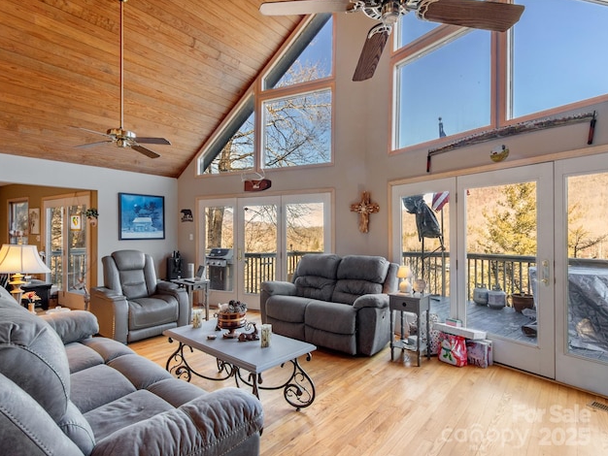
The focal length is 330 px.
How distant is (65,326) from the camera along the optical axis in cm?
247

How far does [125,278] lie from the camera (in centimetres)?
432

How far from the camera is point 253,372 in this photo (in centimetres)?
210

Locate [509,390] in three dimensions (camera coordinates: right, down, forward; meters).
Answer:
(1.73, 1.38, 2.78)

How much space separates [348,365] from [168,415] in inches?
94.0

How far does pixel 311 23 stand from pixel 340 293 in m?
4.28

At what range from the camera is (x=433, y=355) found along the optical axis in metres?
3.57

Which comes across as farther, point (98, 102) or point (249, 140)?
point (249, 140)

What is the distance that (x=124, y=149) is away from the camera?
521 cm

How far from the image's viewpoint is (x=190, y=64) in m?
4.63

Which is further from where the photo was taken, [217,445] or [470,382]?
[470,382]

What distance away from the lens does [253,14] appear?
4.54m

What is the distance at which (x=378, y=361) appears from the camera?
3.44 metres

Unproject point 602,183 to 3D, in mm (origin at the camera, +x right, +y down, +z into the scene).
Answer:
(2431, -360, 2690)

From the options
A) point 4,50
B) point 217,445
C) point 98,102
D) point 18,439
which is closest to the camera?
point 18,439

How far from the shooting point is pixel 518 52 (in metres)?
3.24

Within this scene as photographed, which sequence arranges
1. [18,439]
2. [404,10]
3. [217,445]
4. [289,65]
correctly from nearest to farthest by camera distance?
[18,439] < [217,445] < [404,10] < [289,65]

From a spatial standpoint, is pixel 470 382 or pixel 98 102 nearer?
pixel 470 382

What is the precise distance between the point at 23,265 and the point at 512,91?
183 inches

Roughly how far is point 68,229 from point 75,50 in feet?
10.9

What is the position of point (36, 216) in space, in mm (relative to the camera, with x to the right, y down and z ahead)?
(-5267, -219, 6428)

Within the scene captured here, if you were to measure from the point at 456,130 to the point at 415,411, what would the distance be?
297 centimetres

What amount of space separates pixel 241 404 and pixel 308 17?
5.59m
